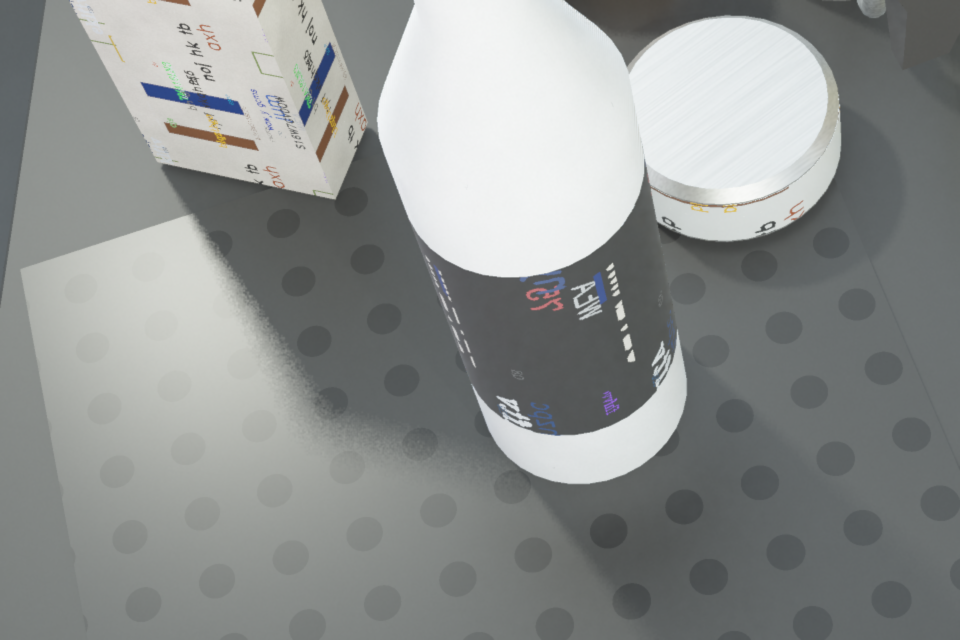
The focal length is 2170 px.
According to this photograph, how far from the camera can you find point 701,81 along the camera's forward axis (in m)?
0.815

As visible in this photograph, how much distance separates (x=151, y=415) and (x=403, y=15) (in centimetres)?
20.2

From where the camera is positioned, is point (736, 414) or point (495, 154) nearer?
point (495, 154)

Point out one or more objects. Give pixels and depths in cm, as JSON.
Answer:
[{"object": "can", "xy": [735, 126], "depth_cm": 80.2}]

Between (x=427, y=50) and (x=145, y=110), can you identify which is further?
(x=145, y=110)

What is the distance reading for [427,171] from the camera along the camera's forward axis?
2.040ft

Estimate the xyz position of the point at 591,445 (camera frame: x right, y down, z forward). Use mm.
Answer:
(39, 44, 755)

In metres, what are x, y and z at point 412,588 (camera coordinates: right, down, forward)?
(-0.024, 0.096, 0.773)

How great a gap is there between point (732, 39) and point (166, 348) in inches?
9.74

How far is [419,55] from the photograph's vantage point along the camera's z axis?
1.971ft

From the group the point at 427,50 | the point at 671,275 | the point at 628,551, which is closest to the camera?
the point at 427,50

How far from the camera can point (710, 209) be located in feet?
2.613

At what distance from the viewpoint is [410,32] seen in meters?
0.605

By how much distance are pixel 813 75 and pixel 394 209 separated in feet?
0.561

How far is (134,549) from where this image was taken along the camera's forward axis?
0.800 metres

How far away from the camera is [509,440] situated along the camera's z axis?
2.530ft

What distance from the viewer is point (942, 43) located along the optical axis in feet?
1.354

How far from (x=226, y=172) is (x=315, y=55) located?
8.2 centimetres
